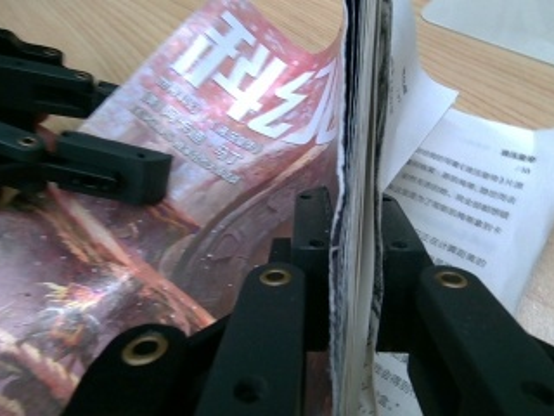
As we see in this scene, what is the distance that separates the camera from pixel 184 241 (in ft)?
0.512

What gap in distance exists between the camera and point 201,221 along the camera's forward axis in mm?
159

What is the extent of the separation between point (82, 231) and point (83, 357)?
5.7 cm

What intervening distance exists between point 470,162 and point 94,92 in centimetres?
17.4

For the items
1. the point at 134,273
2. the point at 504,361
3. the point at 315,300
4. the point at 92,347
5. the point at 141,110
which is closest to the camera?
the point at 504,361

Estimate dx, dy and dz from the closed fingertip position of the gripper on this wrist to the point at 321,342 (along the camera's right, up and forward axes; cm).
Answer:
(-1.0, -2.2, -3.2)

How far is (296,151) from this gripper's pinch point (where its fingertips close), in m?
0.064

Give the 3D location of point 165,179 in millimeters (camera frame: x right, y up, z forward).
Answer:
(-45, 12, 159)

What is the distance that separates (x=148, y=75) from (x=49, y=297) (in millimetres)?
104

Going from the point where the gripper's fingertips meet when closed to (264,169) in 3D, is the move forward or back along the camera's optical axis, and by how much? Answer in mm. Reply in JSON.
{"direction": "forward", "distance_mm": 55}

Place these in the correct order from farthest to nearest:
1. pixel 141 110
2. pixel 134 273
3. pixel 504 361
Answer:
pixel 141 110 > pixel 134 273 > pixel 504 361

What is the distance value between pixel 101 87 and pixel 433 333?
186mm

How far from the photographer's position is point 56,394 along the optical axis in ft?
0.426

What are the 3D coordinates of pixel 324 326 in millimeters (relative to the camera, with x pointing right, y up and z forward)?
(10, -25, 79)

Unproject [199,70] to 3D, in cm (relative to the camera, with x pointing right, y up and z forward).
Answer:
(-3.6, 6.5, 18.1)

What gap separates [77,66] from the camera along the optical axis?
0.264m

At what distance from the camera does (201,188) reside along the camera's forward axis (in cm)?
16.2

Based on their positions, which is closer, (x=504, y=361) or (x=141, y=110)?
(x=504, y=361)

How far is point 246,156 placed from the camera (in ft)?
0.559

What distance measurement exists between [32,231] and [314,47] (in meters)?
0.167

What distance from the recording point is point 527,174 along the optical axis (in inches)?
5.61

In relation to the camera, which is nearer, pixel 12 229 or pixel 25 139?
pixel 25 139

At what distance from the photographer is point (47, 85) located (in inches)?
6.94

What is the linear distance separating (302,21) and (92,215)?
0.161m

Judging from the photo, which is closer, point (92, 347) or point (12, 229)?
point (92, 347)

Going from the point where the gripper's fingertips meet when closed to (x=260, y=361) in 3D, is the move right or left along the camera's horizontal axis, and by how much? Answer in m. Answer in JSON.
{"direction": "left", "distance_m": 0.021}

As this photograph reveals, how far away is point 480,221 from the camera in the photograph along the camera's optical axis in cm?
13.9
